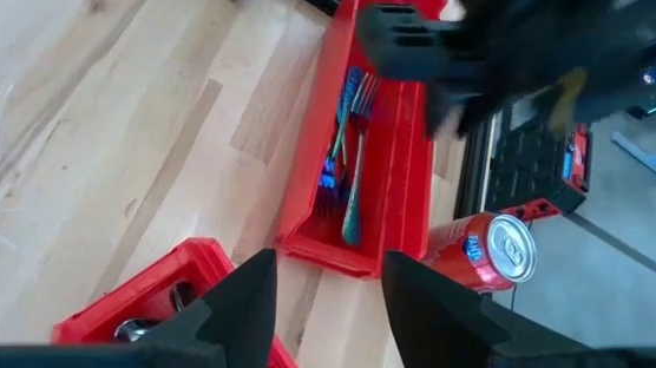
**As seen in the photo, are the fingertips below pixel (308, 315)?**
No.

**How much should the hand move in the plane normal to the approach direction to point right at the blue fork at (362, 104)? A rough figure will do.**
You'd go 64 millimetres right and 4 millimetres up.

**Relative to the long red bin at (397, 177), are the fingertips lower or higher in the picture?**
In the picture, the fingertips appear lower than the long red bin at (397, 177).

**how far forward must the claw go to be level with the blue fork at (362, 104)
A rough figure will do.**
Roughly 356 millimetres ahead of the tips.

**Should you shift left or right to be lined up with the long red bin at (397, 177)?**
Should be right.

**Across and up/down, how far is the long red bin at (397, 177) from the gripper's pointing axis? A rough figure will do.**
The gripper should go 83 millimetres right and 51 millimetres down.

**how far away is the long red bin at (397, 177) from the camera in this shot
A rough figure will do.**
It's about 360 millimetres away.

